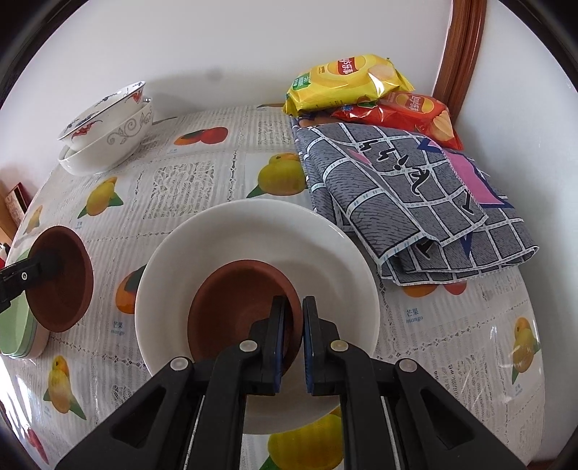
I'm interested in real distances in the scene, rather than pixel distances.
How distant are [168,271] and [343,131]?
0.216 m

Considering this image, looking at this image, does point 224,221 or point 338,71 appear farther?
point 338,71

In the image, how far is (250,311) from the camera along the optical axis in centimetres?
12.3

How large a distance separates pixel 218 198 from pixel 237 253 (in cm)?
10.2

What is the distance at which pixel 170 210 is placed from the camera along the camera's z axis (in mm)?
203

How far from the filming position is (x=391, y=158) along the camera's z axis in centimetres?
20.3

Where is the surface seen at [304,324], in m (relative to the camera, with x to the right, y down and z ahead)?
(0.005, 0.035, 0.096)

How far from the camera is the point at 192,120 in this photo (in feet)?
1.057

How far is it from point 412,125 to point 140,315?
1.188 ft

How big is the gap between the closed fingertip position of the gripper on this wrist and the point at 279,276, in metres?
0.029

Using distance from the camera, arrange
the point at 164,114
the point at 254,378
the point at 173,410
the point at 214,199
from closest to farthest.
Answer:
the point at 173,410, the point at 254,378, the point at 214,199, the point at 164,114

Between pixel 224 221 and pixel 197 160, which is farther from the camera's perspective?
pixel 197 160

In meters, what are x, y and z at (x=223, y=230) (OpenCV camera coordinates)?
(-0.042, -0.010, 0.129)

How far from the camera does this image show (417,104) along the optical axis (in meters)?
0.257

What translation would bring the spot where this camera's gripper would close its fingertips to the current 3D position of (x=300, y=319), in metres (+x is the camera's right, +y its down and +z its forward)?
(0.002, -0.002, -0.028)

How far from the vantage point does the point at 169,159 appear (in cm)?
25.0

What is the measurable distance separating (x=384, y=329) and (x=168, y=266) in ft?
0.497

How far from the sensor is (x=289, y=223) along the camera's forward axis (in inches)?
5.16

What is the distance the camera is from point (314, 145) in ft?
0.621

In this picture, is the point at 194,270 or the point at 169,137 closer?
the point at 194,270

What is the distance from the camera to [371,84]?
0.741 feet

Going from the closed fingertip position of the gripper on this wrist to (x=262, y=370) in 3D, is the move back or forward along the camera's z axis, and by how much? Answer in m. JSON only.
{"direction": "back", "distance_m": 0.061}

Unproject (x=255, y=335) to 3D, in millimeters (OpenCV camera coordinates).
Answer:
(-16, 37, 87)

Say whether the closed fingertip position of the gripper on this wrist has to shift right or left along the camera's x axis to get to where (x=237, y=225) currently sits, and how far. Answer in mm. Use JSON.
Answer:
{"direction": "left", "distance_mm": 35}

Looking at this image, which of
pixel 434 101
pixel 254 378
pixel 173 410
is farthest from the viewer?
pixel 434 101

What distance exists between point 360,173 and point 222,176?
153 millimetres

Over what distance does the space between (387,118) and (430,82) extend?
0.899 ft
